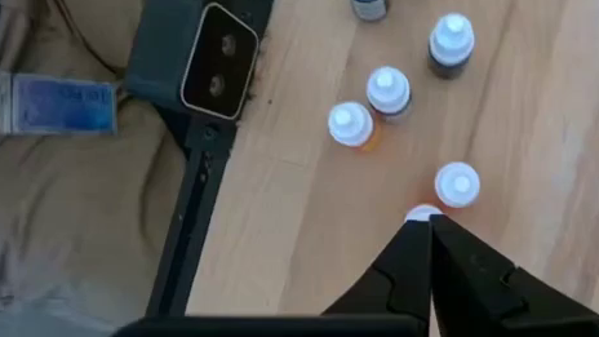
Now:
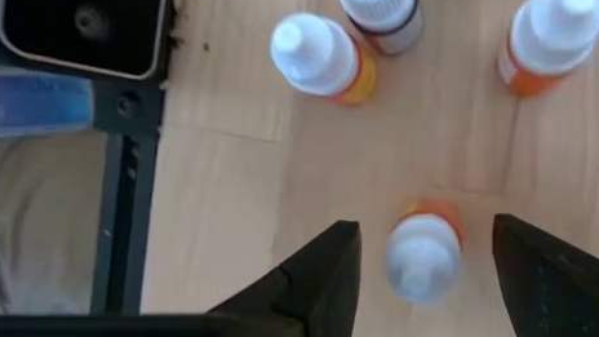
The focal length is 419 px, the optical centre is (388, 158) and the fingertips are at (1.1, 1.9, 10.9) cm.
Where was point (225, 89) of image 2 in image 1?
[278, 130]
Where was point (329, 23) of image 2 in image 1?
[361, 108]
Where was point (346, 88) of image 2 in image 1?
[365, 143]
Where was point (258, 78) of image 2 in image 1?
[302, 125]
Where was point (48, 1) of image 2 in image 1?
[202, 74]
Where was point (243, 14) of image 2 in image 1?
[298, 84]
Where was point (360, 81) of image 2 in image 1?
[372, 139]
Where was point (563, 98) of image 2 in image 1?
[492, 163]
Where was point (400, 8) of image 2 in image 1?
[401, 104]
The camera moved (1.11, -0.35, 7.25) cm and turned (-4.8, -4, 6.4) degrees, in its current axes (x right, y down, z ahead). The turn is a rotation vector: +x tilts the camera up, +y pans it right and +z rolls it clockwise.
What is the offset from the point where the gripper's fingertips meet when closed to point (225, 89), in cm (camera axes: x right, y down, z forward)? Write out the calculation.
Match in image 1: (278, 130)
Lens distortion: small
With the camera's turn undone = (278, 130) rotated by (4.8, 4, -6.4) degrees = (304, 106)
Disparity in x = 304 − 225 = 79 px
Pixels from centre = 304 − 388 = -84 px
Depth = (focal length × move right − pixels from centre × move ahead) ÷ disparity = (419 × 1.11 − (-84) × 7.25) ÷ 79 = (465.09 − (-609)) ÷ 79 = 1074.09 ÷ 79 = 13.6 cm
Right of the camera = (x − centre x) × depth ÷ focal length = (225 − 388) × 13.6 ÷ 419 = -5.3 cm
Down from the camera = (y − centre y) × depth ÷ focal length = (89 − 158) × 13.6 ÷ 419 = -2.2 cm
From the fingertips = (right, down, depth) − fingertips = (-5.3, -2.2, 13.6) − (1.1, 1.9, 10.9) = (-6.4, -4.1, 2.7) cm
Between the fingers? no
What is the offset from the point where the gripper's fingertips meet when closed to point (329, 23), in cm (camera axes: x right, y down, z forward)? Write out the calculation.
Match in image 1: (361, 108)
Lens distortion: small
With the camera's turn undone = (361, 108) rotated by (4.8, 4, -6.4) degrees = (383, 74)
Disparity in x = 383 − 329 = 54 px
Pixels from centre = 383 − 388 = -5 px
Depth = (focal length × move right − pixels from centre × move ahead) ÷ disparity = (419 × 1.11 − (-5) × 7.25) ÷ 54 = (465.09 − (-36.25)) ÷ 54 = 501.34 ÷ 54 = 9.3 cm
Right of the camera = (x − centre x) × depth ÷ focal length = (329 − 388) × 9.3 ÷ 419 = -1.3 cm
Down from the camera = (y − centre y) × depth ÷ focal length = (23 − 158) × 9.3 ÷ 419 = -3.0 cm
From the fingertips = (right, down, depth) − fingertips = (-1.3, -3.0, 9.3) − (1.1, 1.9, 10.9) = (-2.4, -4.9, -1.6) cm
Between the fingers? no
